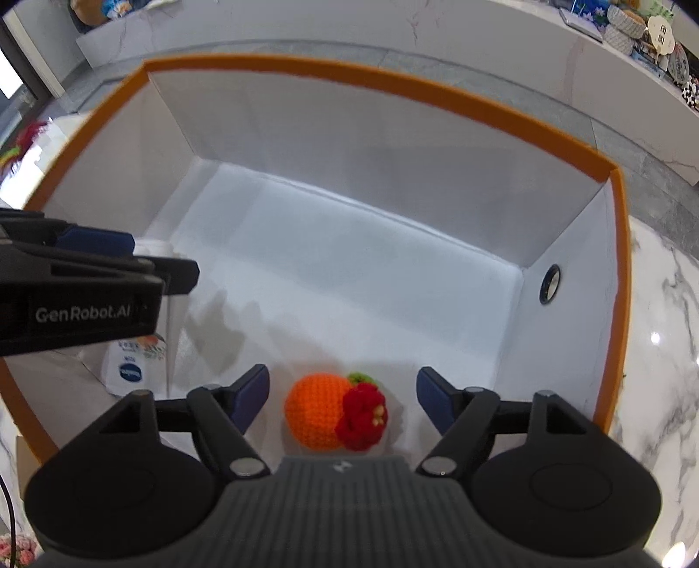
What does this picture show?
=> A black gripper reaches over an open storage box on a tabletop, with a small round knitted-looking item and a labelled item inside.
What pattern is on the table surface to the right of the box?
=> Grey marble veining
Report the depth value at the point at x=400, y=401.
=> 187 mm
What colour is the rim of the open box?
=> The rim is orange-brown.
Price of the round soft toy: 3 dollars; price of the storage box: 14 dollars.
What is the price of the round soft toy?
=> The round soft toy costs 3 dollars.
